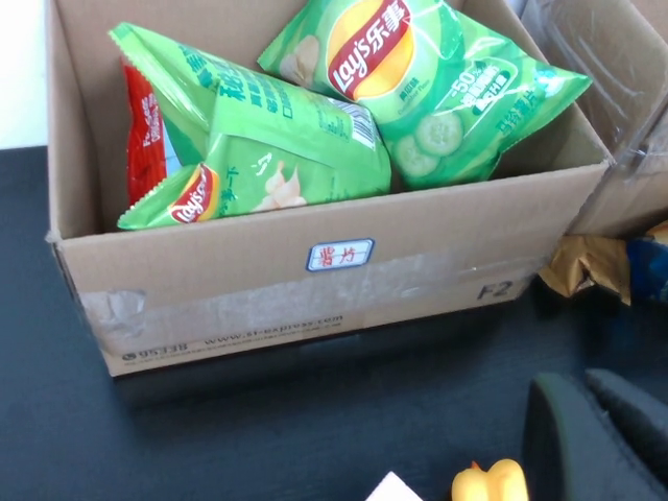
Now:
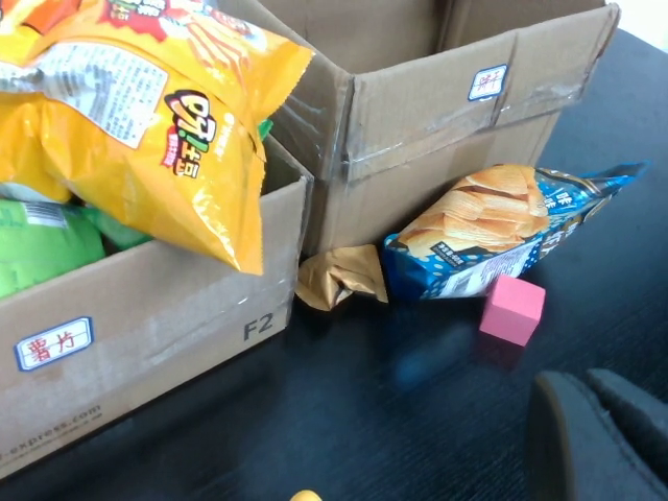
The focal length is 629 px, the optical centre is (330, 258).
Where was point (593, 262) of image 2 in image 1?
out of view
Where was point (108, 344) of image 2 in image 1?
[376, 268]
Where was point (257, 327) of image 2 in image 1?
[493, 290]
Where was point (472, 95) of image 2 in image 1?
out of view
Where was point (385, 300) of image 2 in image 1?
[628, 302]
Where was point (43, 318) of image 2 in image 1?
[342, 231]
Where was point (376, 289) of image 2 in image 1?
[621, 288]
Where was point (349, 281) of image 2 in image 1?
[596, 272]
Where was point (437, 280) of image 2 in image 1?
out of view
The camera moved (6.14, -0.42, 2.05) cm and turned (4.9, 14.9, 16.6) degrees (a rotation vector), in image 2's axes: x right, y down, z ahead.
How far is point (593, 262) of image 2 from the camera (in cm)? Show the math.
In image 1: out of view, so can't triangulate
Estimated depth ~ 60.4 cm
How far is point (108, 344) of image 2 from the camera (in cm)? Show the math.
In image 1: (376, 268)
Lens distortion: small
Without the rotation = (376, 268) rotated by (-4.9, -14.9, -16.6) degrees = (222, 332)
Shift in x = 222 - 108 = 114 px
Pixels from centre = 222 - 330 = -108 px
Depth = (focal length * move right - pixels from centre * move ahead) / shift = (629 * 6.14 - (-108) * 2.05) / 114 = (3862.06 - (-221.4)) / 114 = 4083.46 / 114 = 35.8 cm
